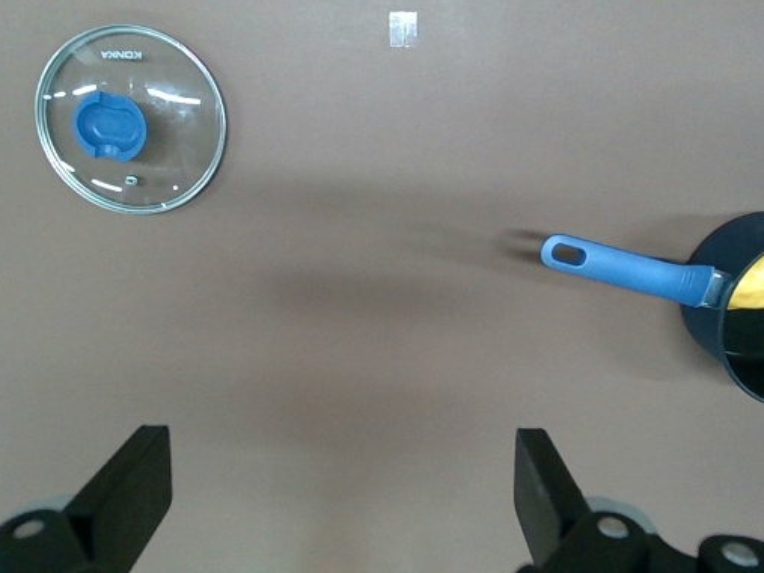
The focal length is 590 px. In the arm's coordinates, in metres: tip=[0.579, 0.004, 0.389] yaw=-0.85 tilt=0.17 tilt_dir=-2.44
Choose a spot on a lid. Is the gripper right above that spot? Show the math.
Lid: pixel (131, 124)
Spot straight below the gripper: (372, 176)
Offset right in the image ≈ -0.200 m
Offset up in the image ≈ 0.056 m
Image right, in the arm's axes = (cos(yaw), sin(yaw)) = (cos(-0.85), sin(-0.85)) = (0.660, -0.751)
Image up, in the arm's axes = (-sin(yaw), cos(yaw)) = (0.751, 0.660)
Move = offset right × image right + offset up × image up = -0.200 × (0.660, -0.751) + 0.056 × (0.751, 0.660) = (-0.090, 0.187) m
Target = tip + move = (0.579, 0.004) + (-0.090, 0.187) = (0.489, 0.191) m
Length of the move = √((-0.090)² + 0.187²) = 0.208 m
Lined up (within 0.02 m)? 0.208 ≥ 0.02, so no
